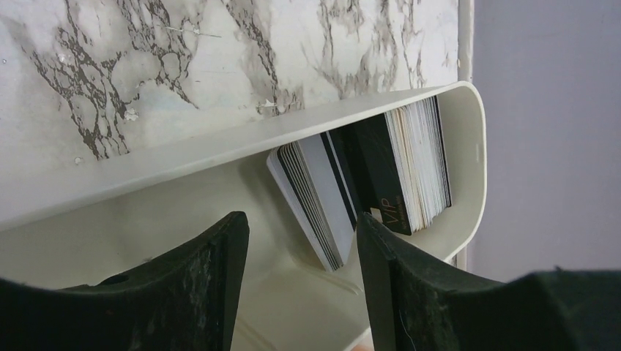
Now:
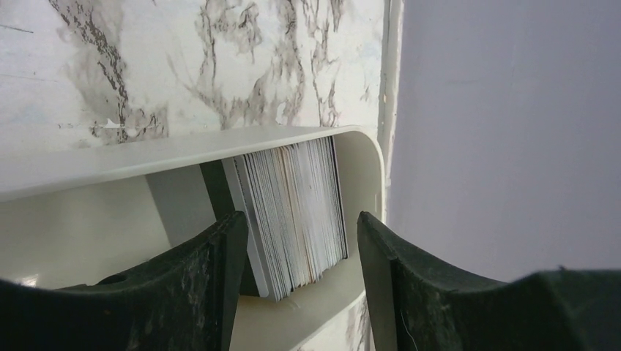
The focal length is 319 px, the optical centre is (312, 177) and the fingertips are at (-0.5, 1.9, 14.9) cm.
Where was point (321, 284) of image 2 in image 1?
[432, 229]
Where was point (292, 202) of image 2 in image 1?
[408, 155]
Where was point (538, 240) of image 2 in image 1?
out of view
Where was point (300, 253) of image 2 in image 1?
[415, 200]
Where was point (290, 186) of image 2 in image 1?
[406, 142]
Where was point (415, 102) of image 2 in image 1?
[491, 63]
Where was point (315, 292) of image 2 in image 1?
[428, 236]
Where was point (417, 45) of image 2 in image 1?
[491, 6]
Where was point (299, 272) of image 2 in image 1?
[415, 218]
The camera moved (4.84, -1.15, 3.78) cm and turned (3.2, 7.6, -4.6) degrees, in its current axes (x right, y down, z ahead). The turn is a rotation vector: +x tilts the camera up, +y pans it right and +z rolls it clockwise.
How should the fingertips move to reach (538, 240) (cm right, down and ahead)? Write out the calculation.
Match in image 1: out of view, so can't triangulate
Depth ~ 26.5 cm
Right of the camera ~ 19.1 cm
Down from the camera ~ 5.4 cm
From the fingertips = (right, down, depth) - fingertips = (19.1, 5.4, 26.5) - (-0.5, 1.9, 14.9) = (19.6, 3.5, 11.6) cm
Between the fingers? no
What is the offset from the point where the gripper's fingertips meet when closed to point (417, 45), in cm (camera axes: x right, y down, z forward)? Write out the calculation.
Match in image 1: (491, 6)
Lens distortion: small, but there's too little parallax to triangulate reliably
Depth ~ 32.8 cm
Right of the camera ~ 10.9 cm
Down from the camera ~ -13.7 cm
From the fingertips = (right, down, depth) - fingertips = (10.9, -13.7, 32.8) - (-0.5, 1.9, 14.9) = (11.4, -15.6, 17.9) cm
Between the fingers? no
